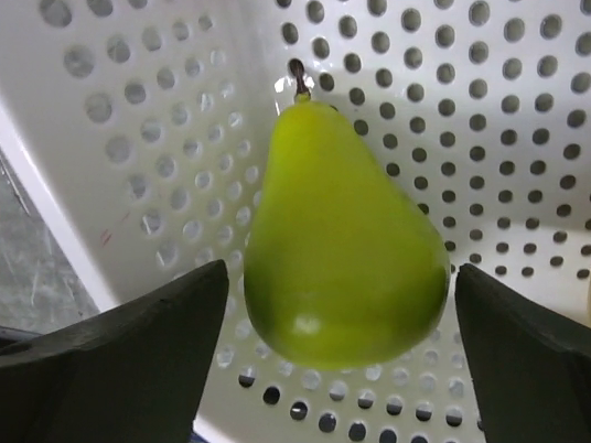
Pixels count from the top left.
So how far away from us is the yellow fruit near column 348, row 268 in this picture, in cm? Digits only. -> 11.7
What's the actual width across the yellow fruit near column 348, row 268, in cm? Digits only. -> 6.0
